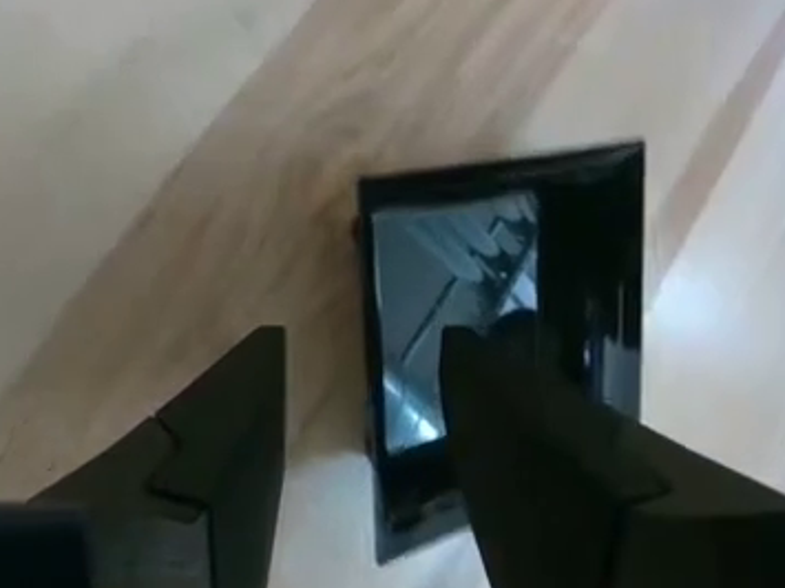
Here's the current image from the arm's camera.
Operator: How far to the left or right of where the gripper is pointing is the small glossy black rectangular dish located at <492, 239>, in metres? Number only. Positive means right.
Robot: 0.024
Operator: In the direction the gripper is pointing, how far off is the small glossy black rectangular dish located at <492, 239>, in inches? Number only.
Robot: 1.0
